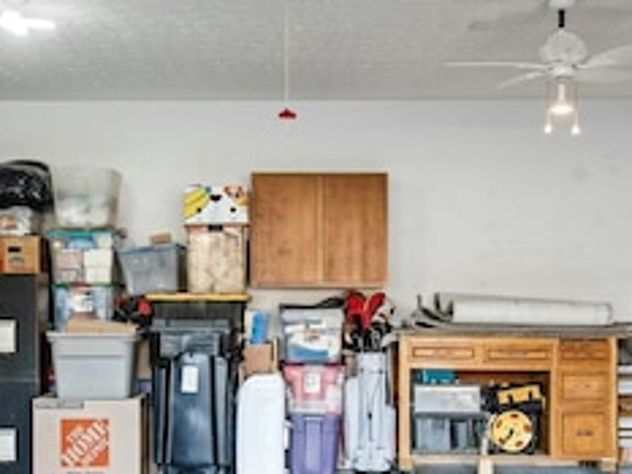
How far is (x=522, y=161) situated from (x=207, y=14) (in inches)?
125

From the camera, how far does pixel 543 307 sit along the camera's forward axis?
644 centimetres

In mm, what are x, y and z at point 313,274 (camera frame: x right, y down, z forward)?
(-29, 306, 6607)

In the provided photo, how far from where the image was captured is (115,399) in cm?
573

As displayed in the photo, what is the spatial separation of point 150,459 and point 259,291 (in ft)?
5.27

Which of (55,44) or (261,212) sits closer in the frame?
(55,44)

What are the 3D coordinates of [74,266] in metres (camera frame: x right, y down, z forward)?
(-1.83, 0.24, 6.50)

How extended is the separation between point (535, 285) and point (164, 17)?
12.1 ft

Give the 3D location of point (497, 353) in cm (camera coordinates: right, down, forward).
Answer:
(131, 86, 628)

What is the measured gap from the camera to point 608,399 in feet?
20.6

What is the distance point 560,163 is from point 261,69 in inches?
102

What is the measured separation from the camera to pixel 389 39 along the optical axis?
5.48 meters

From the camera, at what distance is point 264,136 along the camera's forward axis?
7.02m

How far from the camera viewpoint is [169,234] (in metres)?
6.76

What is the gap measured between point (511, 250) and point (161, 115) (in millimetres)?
3009

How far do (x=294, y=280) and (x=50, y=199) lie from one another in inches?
78.4

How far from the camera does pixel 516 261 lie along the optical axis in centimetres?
704

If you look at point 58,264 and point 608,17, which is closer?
point 608,17

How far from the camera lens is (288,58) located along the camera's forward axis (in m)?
5.86

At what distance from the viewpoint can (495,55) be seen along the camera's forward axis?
5.94 m
